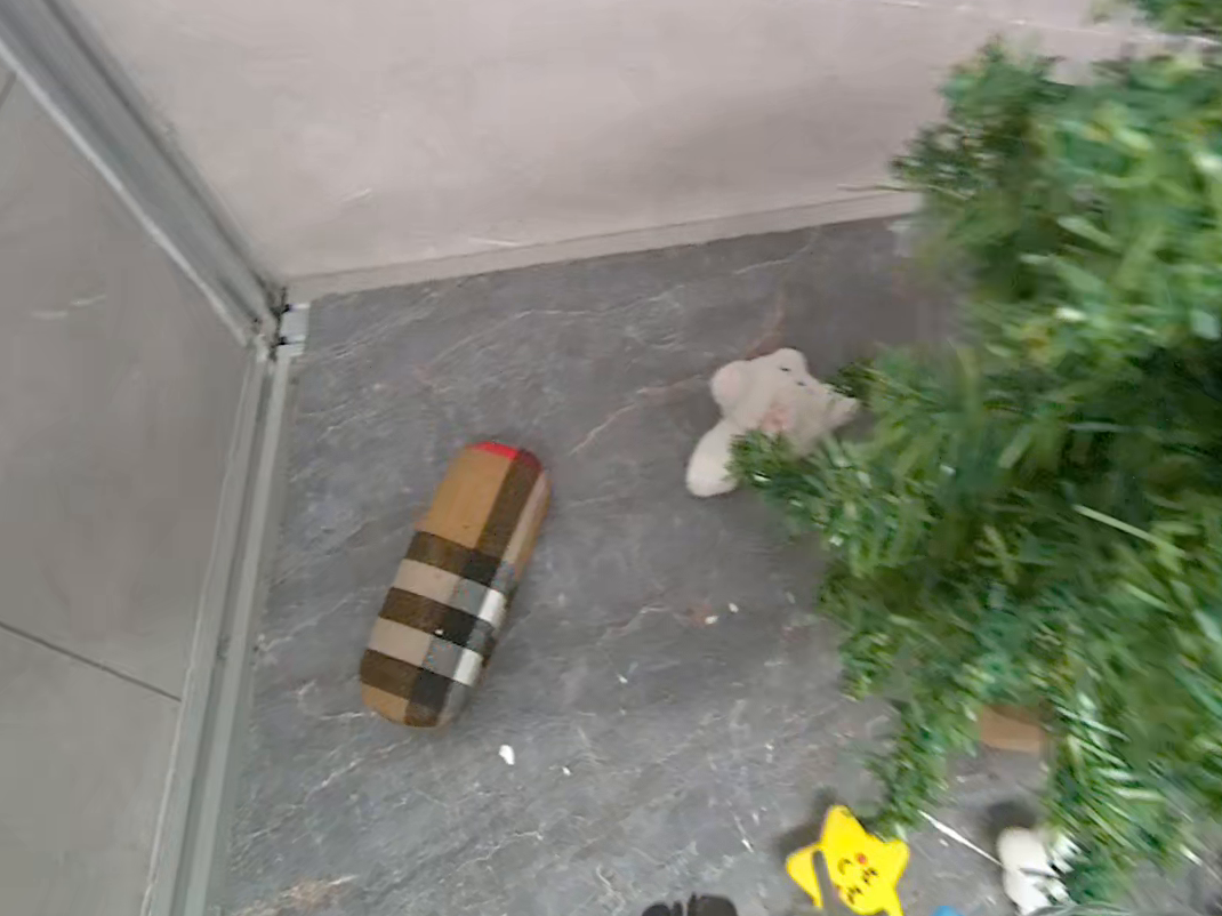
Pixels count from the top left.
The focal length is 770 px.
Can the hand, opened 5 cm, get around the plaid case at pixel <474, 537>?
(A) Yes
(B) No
B
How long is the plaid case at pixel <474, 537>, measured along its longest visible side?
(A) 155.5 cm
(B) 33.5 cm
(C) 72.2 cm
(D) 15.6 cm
D
